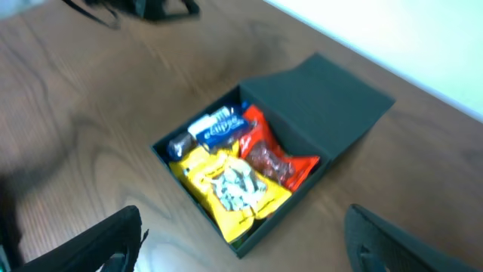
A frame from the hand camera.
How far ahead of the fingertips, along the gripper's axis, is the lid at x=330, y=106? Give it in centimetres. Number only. 36.9
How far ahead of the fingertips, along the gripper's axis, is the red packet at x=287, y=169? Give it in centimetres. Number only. 22.6
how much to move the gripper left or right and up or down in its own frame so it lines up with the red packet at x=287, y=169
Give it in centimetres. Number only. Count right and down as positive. 6.8, 11.9
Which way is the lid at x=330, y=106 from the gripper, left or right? right
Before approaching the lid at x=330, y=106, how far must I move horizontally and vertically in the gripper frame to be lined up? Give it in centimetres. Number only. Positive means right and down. 16.9, 7.0
